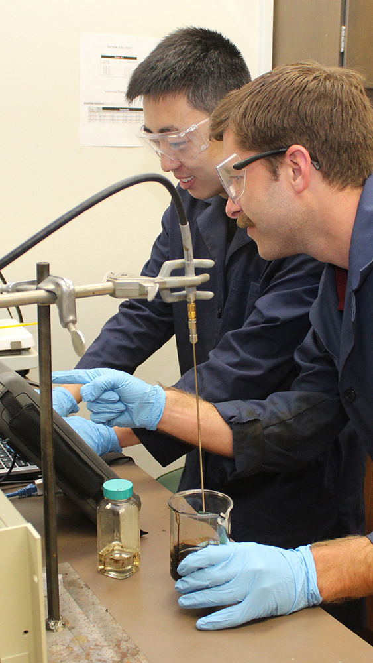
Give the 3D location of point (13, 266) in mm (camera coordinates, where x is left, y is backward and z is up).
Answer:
(687, -2277, 257)

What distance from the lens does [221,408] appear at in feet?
4.23

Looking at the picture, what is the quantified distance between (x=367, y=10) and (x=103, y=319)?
1530 mm

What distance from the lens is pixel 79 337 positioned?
2.03 feet

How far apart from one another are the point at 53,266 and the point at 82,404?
594 millimetres

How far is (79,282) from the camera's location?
2.40m

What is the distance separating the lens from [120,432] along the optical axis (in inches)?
55.6

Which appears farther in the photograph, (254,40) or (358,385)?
(254,40)

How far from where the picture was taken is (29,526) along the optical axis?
0.61 m

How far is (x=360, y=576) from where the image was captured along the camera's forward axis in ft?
3.09

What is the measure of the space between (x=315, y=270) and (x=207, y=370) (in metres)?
0.38

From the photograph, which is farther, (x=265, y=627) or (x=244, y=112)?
(x=244, y=112)

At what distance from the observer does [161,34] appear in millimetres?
2338

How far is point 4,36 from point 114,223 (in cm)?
79

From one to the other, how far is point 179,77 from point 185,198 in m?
0.41

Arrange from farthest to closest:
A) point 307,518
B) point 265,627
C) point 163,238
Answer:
point 163,238, point 307,518, point 265,627

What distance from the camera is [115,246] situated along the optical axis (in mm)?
2441

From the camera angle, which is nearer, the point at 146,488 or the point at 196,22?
the point at 146,488

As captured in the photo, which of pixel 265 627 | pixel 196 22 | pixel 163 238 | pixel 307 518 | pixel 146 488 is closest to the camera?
pixel 265 627

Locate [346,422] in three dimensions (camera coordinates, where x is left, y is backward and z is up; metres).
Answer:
(-0.39, -1.38, -0.22)

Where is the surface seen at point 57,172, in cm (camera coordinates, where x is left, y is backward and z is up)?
(51, -229, 64)

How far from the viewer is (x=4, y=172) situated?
2.22 meters

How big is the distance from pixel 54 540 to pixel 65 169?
182cm
